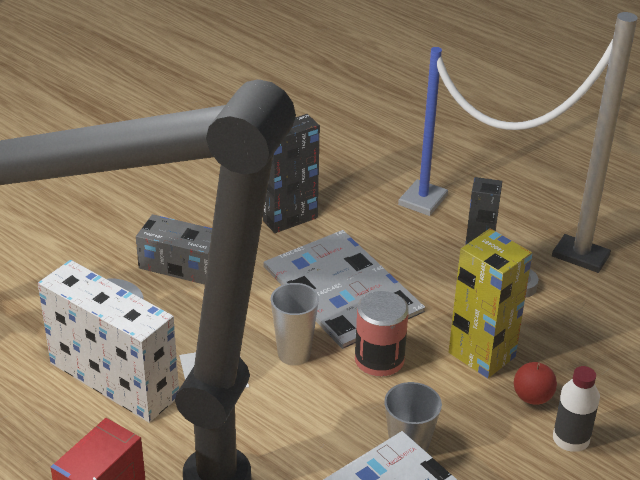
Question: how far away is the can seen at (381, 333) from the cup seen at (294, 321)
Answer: 0.13 m

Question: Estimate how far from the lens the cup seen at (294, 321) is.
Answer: 1.80 m

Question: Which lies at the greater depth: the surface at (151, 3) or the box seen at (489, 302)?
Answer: the surface at (151, 3)

